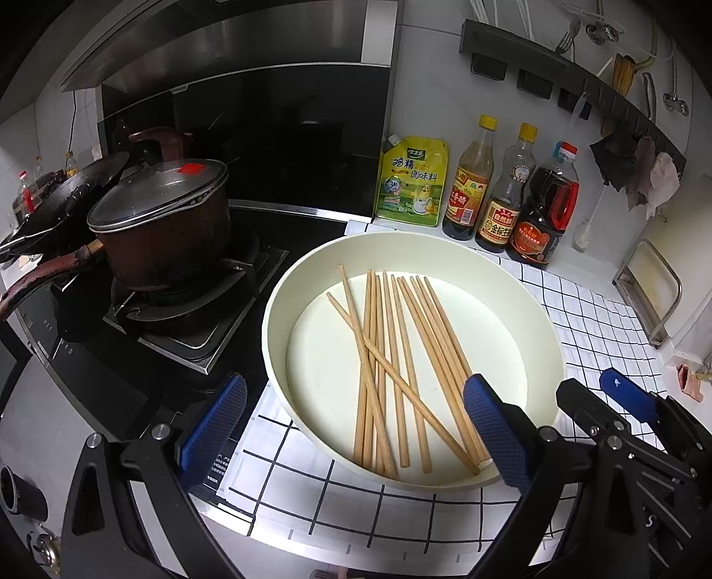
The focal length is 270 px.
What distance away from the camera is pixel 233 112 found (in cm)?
40.0

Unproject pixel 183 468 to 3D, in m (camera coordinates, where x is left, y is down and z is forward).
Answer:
(0.048, 0.048, 0.054)

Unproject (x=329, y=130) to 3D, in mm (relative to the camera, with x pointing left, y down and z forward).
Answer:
(43, -288, 401)

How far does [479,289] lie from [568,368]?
184 millimetres

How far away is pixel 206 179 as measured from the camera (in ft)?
0.780

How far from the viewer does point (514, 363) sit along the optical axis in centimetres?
26.5

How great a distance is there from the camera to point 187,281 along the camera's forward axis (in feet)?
0.884

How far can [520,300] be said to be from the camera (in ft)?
0.918

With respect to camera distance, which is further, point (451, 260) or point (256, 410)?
point (451, 260)

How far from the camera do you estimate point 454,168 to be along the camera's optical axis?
0.461 meters

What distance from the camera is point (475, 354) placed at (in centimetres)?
27.3

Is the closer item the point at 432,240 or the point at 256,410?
the point at 256,410

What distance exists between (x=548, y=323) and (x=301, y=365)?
26.0 centimetres

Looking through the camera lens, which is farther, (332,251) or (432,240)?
(432,240)

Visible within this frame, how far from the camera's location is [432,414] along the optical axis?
214 mm

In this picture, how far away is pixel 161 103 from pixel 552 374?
0.848m

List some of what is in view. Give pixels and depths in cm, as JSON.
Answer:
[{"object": "round white tray", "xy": [285, 285], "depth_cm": 24.7}, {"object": "lidded pot", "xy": [163, 223], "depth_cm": 20.5}]

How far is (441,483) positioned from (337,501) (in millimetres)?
84
